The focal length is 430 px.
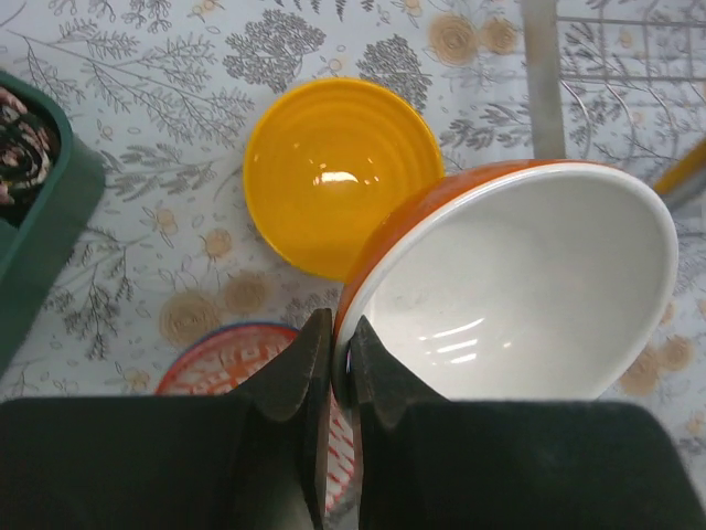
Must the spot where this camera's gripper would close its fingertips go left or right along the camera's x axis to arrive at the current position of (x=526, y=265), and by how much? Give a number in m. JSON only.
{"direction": "right", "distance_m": 0.072}

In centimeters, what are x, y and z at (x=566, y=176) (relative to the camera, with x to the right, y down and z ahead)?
(5.9, -2.4, 11.3)

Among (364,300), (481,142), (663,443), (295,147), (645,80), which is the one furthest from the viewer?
(645,80)

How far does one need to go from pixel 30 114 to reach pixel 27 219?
51mm

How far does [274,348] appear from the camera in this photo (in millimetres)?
246

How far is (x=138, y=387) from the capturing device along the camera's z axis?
286mm

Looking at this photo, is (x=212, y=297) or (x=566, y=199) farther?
(x=212, y=297)

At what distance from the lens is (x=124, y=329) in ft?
0.933

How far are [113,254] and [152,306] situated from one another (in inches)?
1.68

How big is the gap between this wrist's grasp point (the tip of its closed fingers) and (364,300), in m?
0.039

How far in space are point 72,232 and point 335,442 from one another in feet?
0.657

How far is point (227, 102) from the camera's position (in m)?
0.300

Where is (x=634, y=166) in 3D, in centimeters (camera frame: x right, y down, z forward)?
(24.9, -8.8, 36.7)

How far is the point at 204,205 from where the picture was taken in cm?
29.6

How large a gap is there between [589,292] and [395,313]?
0.238 ft

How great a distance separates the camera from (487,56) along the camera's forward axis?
1.116 ft

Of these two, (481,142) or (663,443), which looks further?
(481,142)

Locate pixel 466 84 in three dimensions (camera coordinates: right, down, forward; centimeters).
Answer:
(9.5, -14.4, 33.6)

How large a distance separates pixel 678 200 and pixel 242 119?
0.256 meters

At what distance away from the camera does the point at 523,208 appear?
0.475 feet

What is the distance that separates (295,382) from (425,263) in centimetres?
9.8

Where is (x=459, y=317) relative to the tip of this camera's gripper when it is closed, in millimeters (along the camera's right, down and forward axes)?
(50, 2, 33)

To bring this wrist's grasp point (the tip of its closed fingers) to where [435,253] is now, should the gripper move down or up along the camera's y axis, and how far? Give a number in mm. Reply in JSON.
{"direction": "up", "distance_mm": 24}

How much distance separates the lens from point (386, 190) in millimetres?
300

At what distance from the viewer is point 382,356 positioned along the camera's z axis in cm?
10.1

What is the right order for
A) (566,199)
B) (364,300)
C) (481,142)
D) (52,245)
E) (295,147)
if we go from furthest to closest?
(481,142) → (295,147) → (52,245) → (566,199) → (364,300)

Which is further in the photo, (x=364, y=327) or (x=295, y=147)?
(x=295, y=147)
